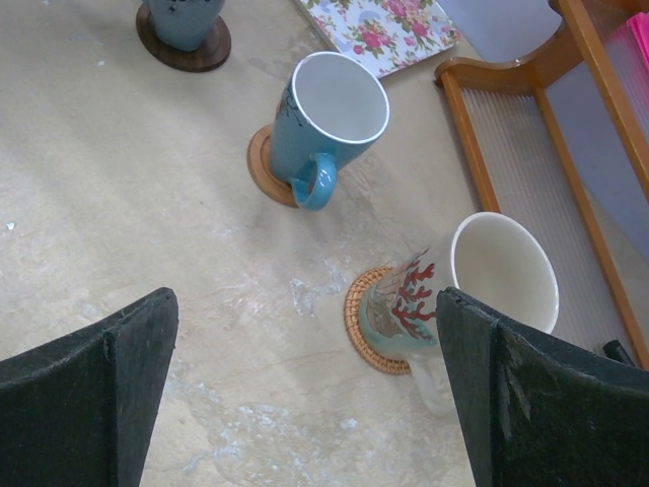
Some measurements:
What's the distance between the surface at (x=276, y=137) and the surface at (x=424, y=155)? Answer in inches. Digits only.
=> 8.4
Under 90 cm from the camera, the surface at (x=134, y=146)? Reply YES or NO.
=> YES.
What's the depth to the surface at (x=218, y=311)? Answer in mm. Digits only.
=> 347
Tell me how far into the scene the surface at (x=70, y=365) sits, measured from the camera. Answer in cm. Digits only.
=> 8.2
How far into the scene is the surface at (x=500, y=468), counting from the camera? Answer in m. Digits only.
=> 0.101
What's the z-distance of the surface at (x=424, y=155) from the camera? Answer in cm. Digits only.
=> 50.9
